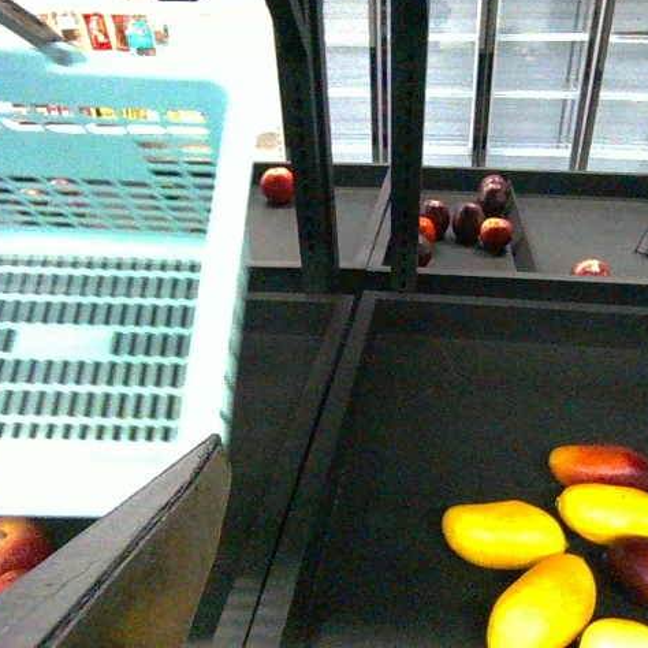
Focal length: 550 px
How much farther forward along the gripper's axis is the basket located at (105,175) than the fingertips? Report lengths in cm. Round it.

37 centimetres.

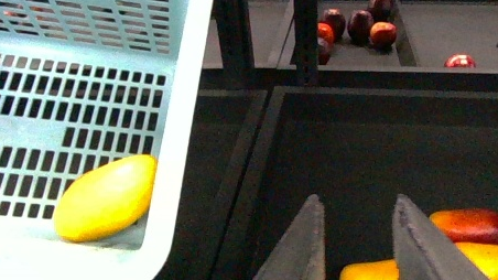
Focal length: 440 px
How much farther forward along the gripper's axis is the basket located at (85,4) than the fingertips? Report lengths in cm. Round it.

35 centimetres.

